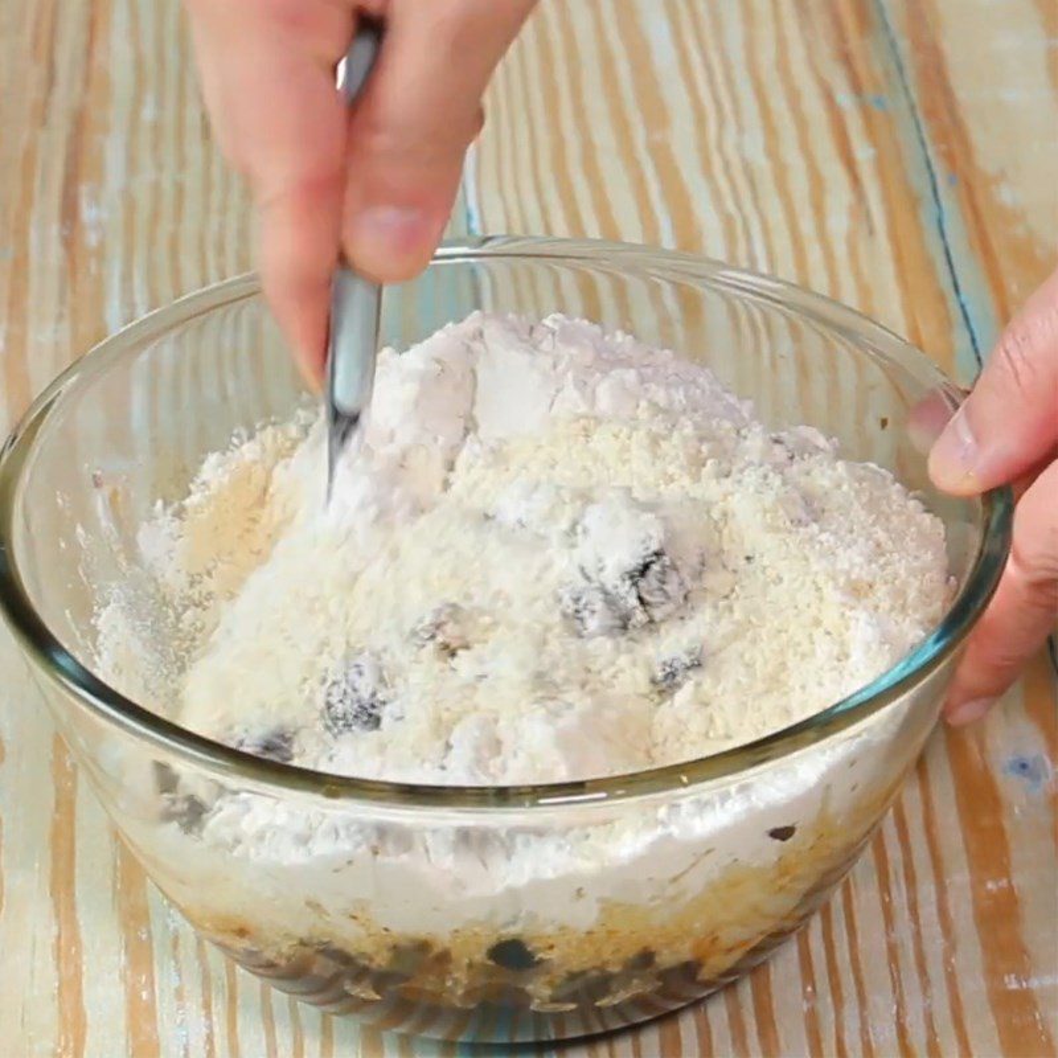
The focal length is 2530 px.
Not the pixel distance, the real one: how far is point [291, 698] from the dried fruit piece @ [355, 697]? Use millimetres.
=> 14 mm
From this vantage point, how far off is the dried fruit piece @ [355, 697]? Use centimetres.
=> 54 cm
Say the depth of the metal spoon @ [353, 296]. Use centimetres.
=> 53 cm
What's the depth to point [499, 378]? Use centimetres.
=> 61 cm
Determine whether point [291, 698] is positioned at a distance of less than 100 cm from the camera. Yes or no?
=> yes
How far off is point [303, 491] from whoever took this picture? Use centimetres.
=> 60 cm
